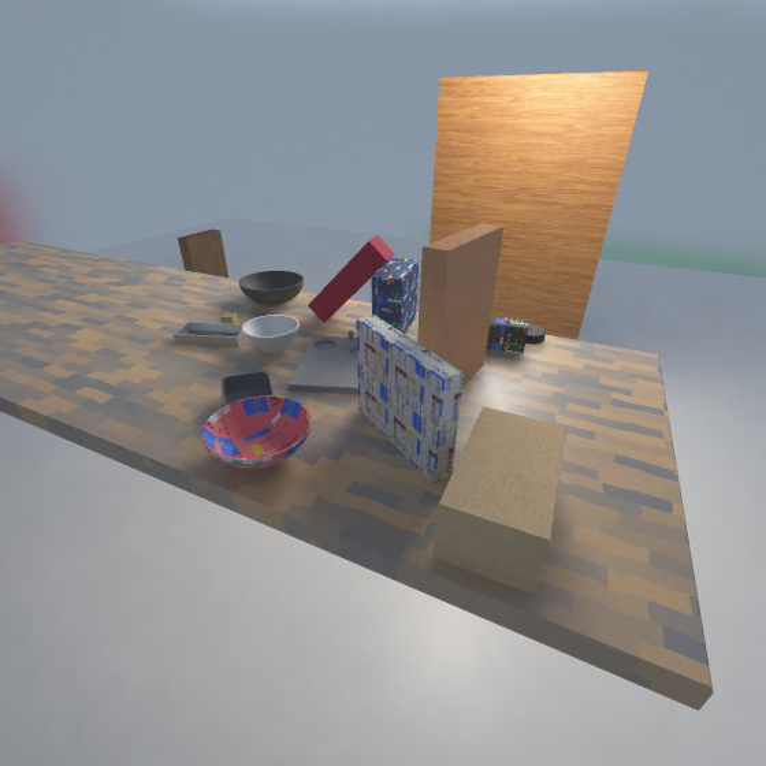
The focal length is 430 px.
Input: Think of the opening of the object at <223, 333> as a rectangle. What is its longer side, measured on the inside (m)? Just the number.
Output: 0.11
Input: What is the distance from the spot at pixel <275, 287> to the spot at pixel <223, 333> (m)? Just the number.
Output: 0.22
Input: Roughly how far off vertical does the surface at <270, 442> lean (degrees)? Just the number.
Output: 90
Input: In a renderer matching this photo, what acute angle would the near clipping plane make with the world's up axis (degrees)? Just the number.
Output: 31
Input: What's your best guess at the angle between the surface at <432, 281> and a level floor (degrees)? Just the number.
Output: 90
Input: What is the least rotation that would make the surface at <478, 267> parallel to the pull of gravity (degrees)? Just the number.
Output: 0
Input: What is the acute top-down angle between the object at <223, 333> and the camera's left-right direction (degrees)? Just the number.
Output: 6
